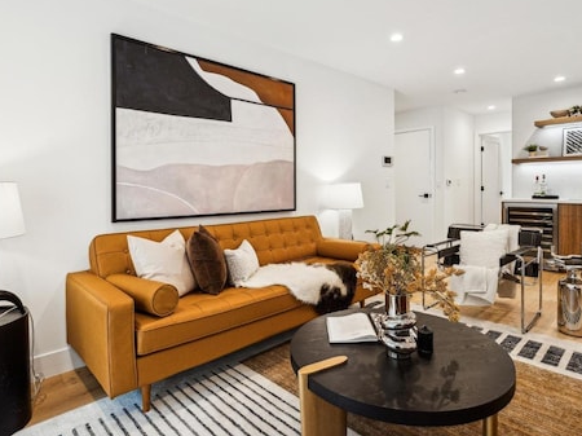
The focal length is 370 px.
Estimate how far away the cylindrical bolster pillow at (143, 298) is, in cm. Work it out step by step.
Opposite edges: (105, 279), (179, 298)
Real size ≈ 41.1 cm
Apparent size = √((179 - 105)² + (298 - 279)²) = 76 px
Distance = focal length × real size / apparent size = 370 × 41.1 / 76 = 200.1 cm
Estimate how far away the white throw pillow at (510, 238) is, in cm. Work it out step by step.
Opposite edges: (483, 229), (520, 229)
Real size ≈ 34.9 cm
Apparent size = 520 - 483 = 37 px
Distance = focal length × real size / apparent size = 370 × 34.9 / 37 = 349.0 cm
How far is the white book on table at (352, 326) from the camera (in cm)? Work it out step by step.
Opposite edges: (326, 329), (374, 326)
Real size ≈ 23.6 cm
Apparent size = √((374 - 326)² + (329 - 326)²) = 48 px
Distance = focal length × real size / apparent size = 370 × 23.6 / 48 = 181.9 cm
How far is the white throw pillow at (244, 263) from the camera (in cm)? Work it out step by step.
Opposite edges: (246, 239), (235, 286)
Real size ≈ 34.8 cm
Apparent size = √((246 - 235)² + (286 - 239)²) = 48 px
Distance = focal length × real size / apparent size = 370 × 34.8 / 48 = 268.2 cm
